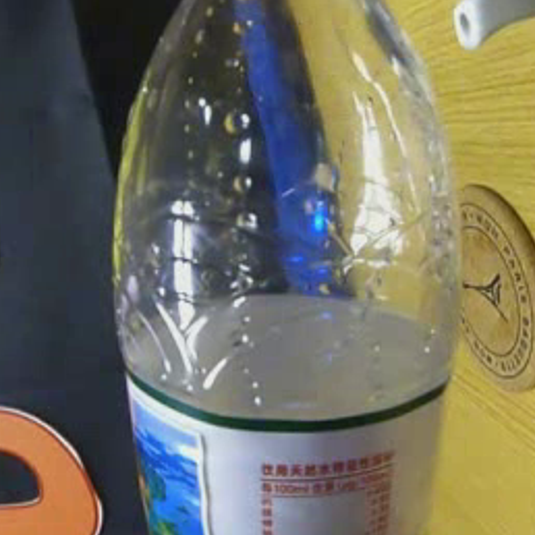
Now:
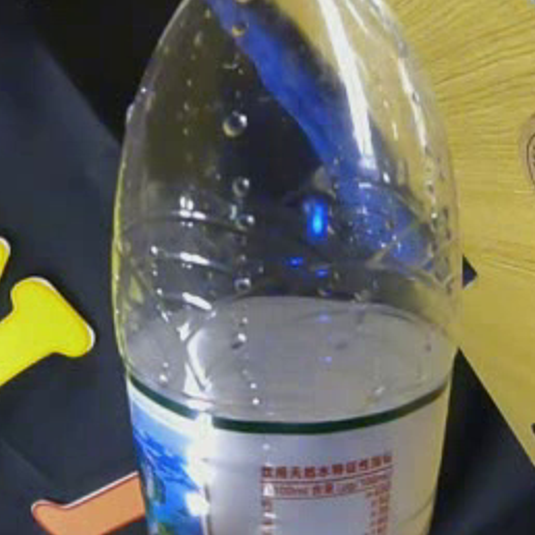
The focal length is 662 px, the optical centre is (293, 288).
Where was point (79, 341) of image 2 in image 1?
out of view
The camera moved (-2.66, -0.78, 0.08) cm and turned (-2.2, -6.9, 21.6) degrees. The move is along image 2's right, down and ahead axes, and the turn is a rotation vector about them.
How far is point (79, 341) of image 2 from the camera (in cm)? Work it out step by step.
Match in image 1: out of view, so can't triangulate
Estimated depth ≈ 64.2 cm
